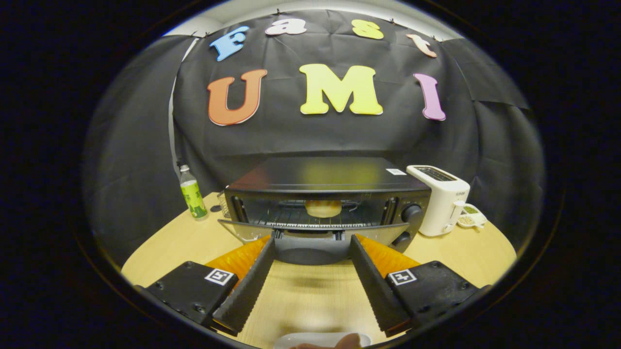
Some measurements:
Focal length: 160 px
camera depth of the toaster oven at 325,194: 21 centimetres
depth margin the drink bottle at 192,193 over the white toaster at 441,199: 11 centimetres
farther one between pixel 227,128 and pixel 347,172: Pixel 227,128
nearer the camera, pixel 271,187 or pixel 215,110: Pixel 271,187
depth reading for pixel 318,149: 60 centimetres
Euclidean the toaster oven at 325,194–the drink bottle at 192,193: 42 centimetres
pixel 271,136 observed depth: 59 centimetres
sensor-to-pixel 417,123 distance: 56 centimetres
